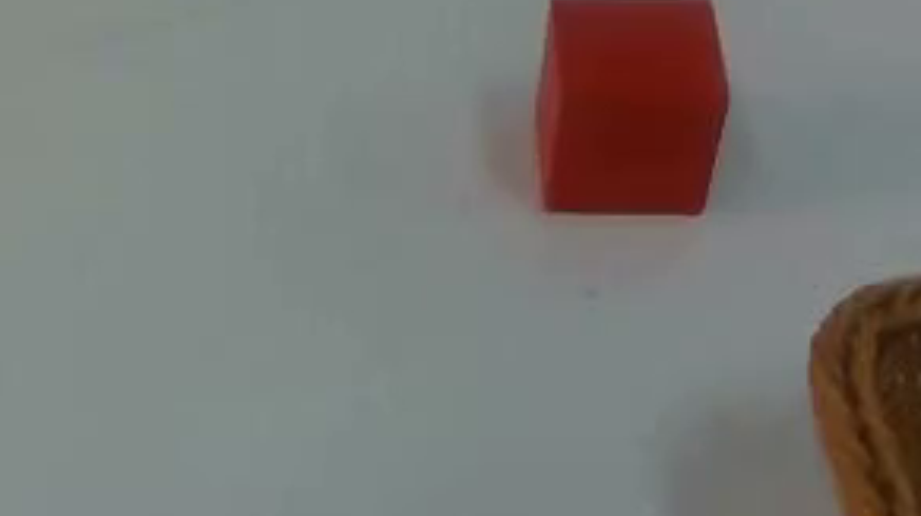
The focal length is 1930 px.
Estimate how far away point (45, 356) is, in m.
0.565
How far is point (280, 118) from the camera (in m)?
0.636
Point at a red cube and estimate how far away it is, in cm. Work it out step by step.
Pixel: (637, 90)
Edge pixels: (539, 104), (726, 104)
Size in the image = 726 - 539 = 187 px
Actual size ~ 5.6 cm
Distance from the camera = focal length * actual size / size in the image = 1930 * 5.6 / 187 = 57.8 cm
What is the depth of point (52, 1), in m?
0.680
